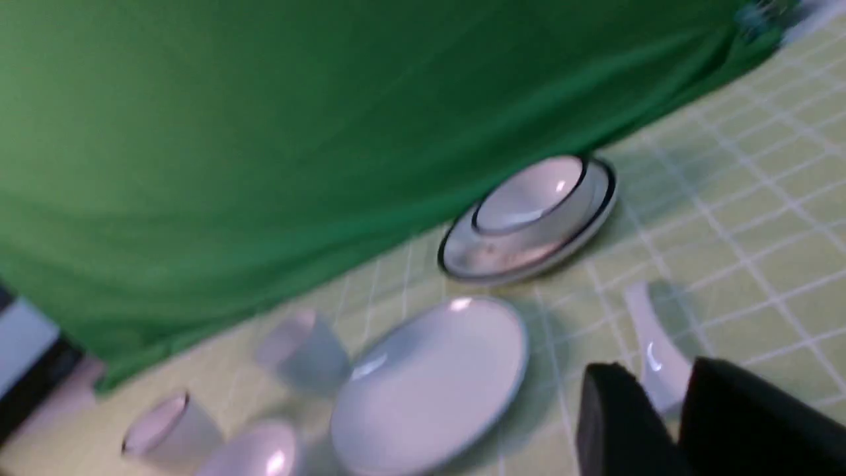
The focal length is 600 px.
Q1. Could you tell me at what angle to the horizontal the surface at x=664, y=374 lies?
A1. Around 8 deg.

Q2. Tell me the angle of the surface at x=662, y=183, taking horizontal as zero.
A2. Around 0 deg.

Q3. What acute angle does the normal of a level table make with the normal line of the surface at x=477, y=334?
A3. Around 16 deg.

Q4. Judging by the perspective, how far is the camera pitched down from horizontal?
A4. Around 23 deg.

